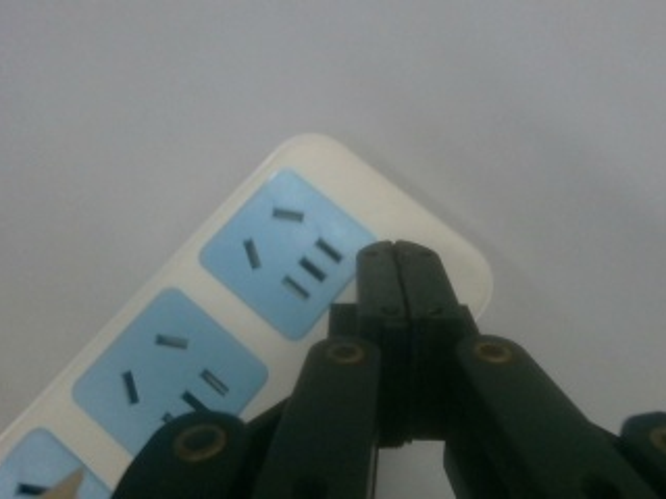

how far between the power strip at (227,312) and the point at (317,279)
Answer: 2.4 cm
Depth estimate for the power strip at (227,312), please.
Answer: 11.3 cm
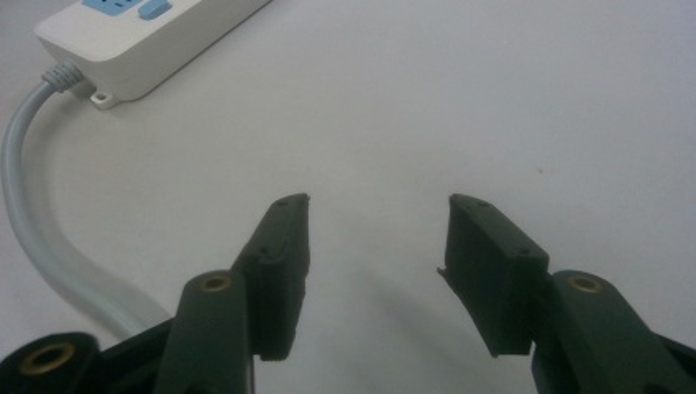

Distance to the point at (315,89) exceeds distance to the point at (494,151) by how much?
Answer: 3.1 cm
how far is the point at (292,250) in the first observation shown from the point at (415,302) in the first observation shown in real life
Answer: 4.4 cm
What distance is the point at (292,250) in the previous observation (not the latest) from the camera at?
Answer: 11.7 cm
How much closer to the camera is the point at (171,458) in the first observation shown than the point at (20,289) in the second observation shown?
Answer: 9.2 cm
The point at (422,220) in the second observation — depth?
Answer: 15.8 cm
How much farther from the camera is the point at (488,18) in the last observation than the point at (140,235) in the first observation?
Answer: 9.3 cm
